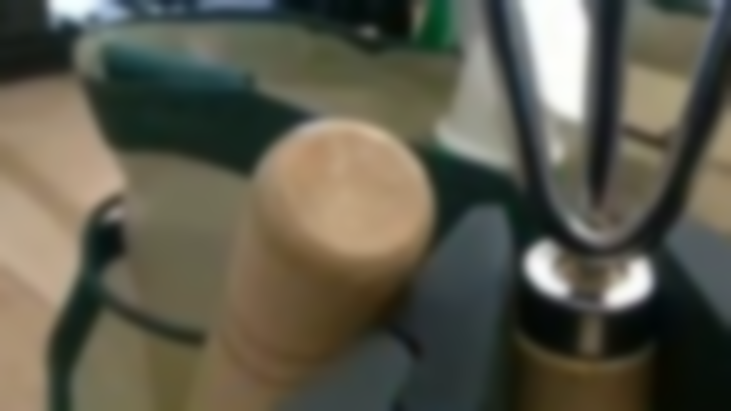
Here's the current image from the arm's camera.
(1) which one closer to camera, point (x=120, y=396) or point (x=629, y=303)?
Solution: point (x=629, y=303)
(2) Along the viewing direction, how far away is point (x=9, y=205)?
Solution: 39.2 cm
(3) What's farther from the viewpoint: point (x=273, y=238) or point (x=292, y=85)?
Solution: point (x=292, y=85)
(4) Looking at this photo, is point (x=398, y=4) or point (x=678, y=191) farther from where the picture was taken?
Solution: point (x=398, y=4)
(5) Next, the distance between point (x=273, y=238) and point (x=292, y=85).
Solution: 10.1 cm
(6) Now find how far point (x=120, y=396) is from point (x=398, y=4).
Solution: 10.0 cm
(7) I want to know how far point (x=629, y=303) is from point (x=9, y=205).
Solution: 35.1 cm
